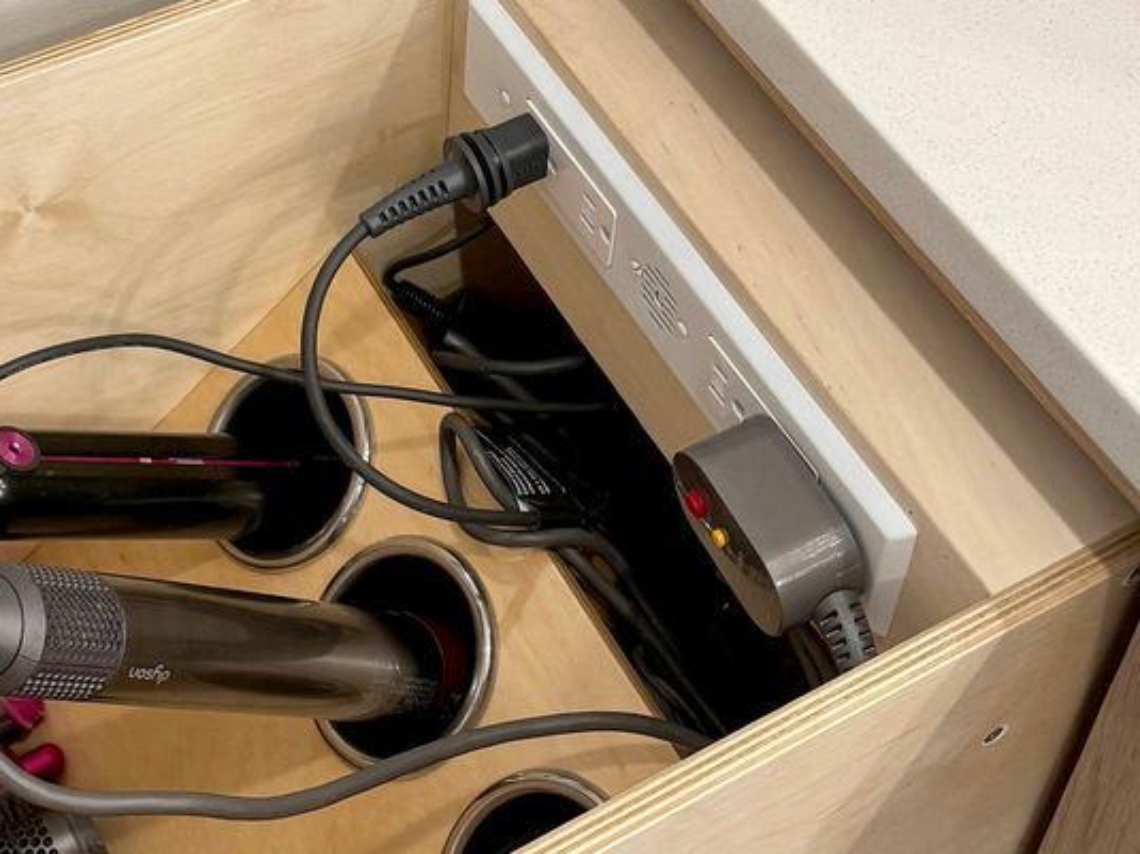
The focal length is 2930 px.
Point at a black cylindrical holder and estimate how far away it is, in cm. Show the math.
Position in the image: (433, 639)
Opposite edges: (412, 748), (422, 537)
Span in the image = √((422 − 412)² + (748 − 537)²) = 211 px
Physical span ≈ 8.3 cm
Depth = focal length × physical span ÷ span in the image = 2930 × 8.3 ÷ 211 = 115.3 cm
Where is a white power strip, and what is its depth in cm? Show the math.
Position in the image: (680, 290)
Opposite edges: (469, 9), (904, 578)
Span in the image = √((904 − 469)² + (578 − 9)²) = 716 px
Physical span ≈ 26.2 cm
Depth = focal length × physical span ÷ span in the image = 2930 × 26.2 ÷ 716 = 107.2 cm
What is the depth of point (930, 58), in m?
1.02
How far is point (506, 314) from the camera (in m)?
1.35
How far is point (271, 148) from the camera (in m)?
1.19
